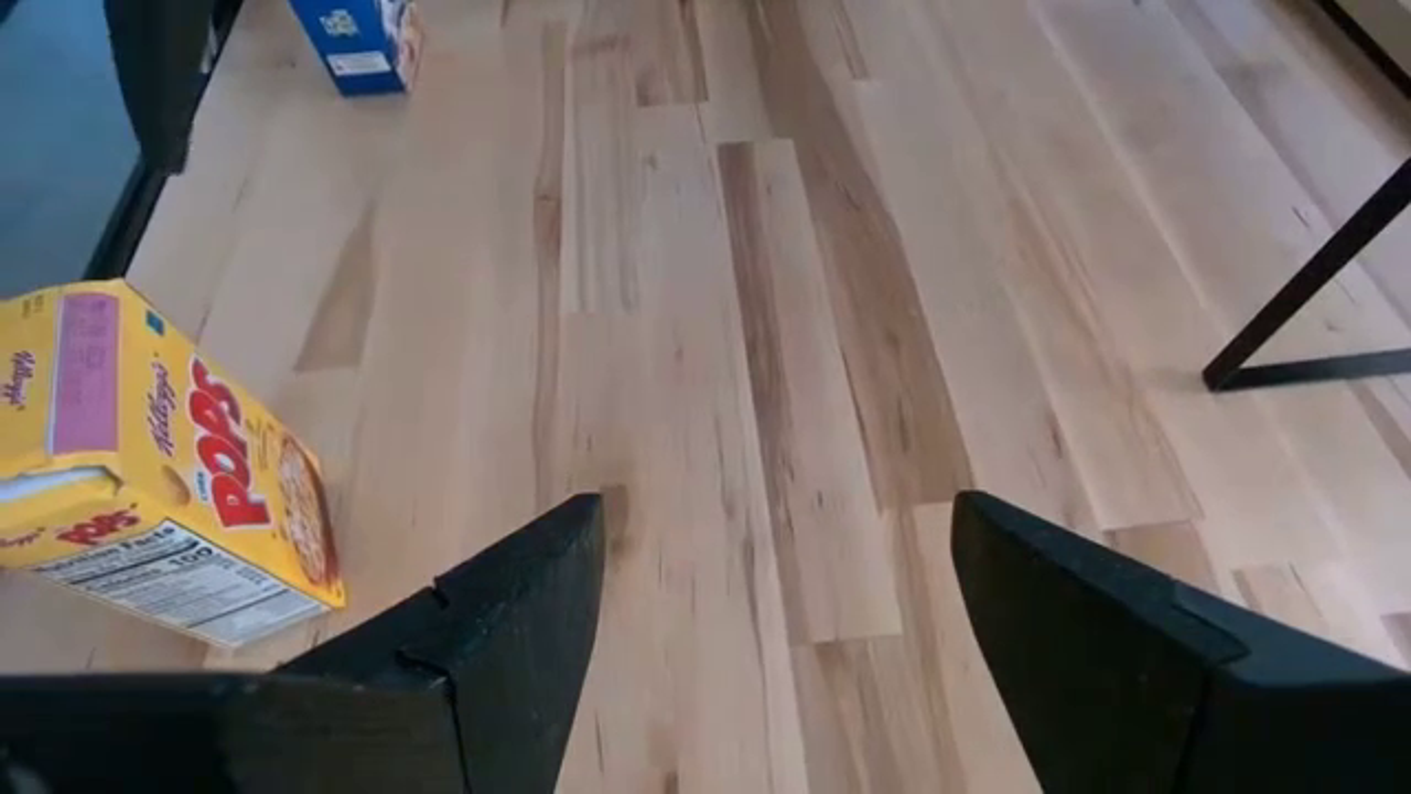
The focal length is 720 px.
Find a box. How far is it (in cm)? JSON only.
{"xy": [164, 508], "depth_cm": 19.1}
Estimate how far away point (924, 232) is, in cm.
37.5
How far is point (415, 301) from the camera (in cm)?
35.9
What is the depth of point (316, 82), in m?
0.453
